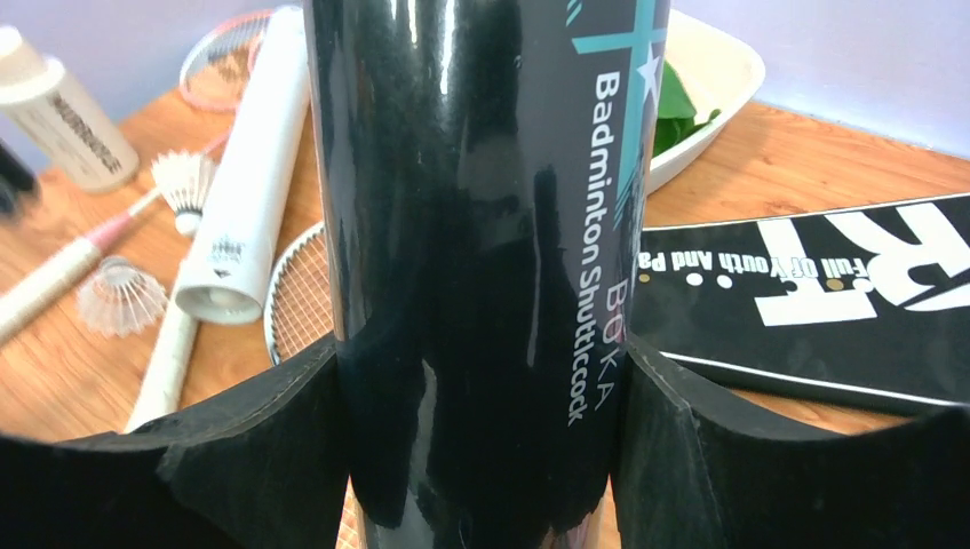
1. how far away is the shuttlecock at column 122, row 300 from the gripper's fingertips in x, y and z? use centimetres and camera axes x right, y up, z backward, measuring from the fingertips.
-30.7, -0.7, -27.7
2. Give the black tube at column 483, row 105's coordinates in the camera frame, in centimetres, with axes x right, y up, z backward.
0.0, 2.4, -7.2
